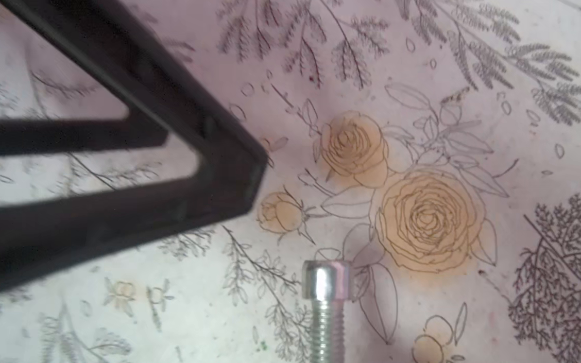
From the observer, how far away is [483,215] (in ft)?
0.397

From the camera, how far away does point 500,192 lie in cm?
12.2

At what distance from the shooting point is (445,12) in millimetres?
152

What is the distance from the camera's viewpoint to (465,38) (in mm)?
145

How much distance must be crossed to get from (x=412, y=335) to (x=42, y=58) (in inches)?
8.64

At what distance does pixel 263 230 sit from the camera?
140 mm

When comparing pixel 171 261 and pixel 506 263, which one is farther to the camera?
pixel 171 261

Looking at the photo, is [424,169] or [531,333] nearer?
[531,333]

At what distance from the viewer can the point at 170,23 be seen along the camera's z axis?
187 millimetres

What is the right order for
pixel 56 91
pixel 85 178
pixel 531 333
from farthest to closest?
pixel 56 91 > pixel 85 178 > pixel 531 333

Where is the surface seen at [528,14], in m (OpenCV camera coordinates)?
(0.103, -0.067, 0.142)

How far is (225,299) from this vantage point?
0.135 m

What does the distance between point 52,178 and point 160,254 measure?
0.067 meters

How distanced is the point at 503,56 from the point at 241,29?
0.120 metres

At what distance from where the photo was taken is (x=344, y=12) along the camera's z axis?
165mm

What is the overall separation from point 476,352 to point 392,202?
0.057 metres

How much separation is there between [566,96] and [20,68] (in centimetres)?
26.0

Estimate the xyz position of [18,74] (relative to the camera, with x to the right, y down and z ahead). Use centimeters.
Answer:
(-13.9, -5.1, 20.0)

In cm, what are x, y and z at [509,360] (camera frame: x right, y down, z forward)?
(7.3, 5.6, 10.5)

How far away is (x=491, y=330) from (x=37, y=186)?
200mm

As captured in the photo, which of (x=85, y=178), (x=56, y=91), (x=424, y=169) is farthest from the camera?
(x=56, y=91)

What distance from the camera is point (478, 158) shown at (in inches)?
5.04

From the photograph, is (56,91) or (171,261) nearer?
(171,261)
